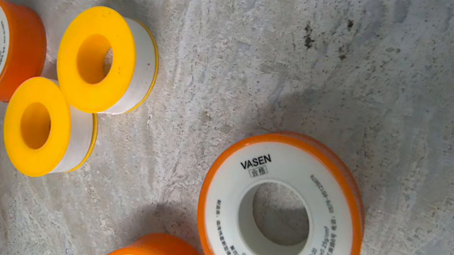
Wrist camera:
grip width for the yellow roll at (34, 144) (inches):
2.3
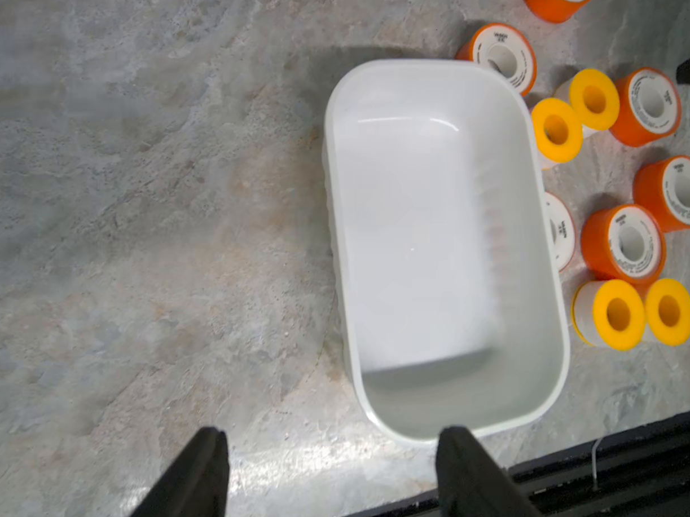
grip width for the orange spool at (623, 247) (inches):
3.0
